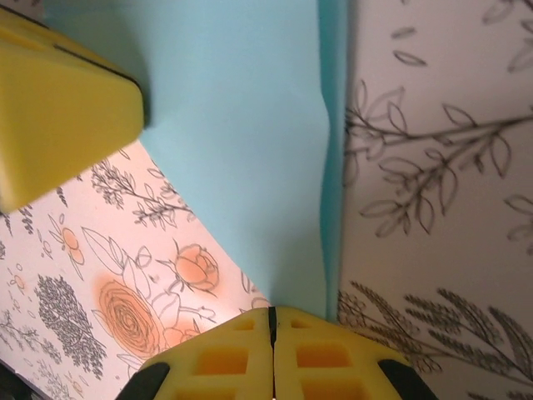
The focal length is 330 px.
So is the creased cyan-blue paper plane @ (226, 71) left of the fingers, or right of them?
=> Left.
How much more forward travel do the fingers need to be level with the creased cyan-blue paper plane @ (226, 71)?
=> Approximately 0.012 m.
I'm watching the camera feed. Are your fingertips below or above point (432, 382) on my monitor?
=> Above.
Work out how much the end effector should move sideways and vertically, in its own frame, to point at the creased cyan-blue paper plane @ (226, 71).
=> 0.011 m to the left; 0.067 m up.
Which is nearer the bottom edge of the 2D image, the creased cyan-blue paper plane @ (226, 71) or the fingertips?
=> The fingertips.
